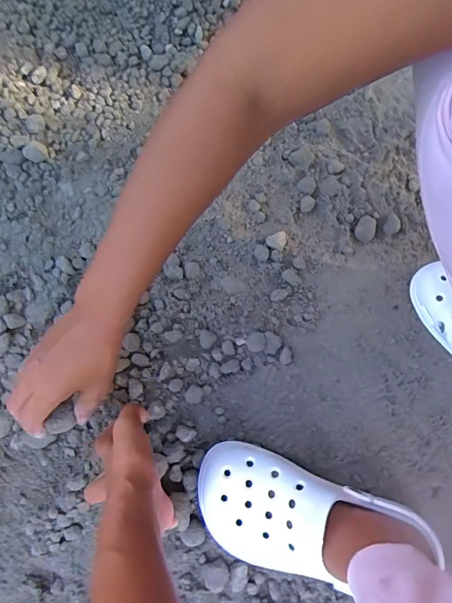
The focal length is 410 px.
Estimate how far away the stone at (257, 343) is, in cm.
48.0
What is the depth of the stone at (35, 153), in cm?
52.4
